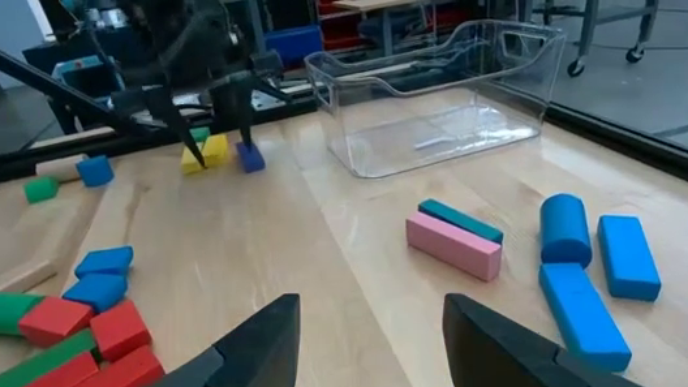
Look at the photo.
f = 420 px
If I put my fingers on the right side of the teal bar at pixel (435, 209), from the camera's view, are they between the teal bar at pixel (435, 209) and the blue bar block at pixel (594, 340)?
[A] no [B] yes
B

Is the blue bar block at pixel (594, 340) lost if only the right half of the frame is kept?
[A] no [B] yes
A

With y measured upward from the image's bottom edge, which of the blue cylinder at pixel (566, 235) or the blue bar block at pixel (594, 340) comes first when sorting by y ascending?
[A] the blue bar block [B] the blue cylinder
A

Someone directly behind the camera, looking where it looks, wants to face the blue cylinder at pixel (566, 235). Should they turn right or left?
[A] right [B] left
A

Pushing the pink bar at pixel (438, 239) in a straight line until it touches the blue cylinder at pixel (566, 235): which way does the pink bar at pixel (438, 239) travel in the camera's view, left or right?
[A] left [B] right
B

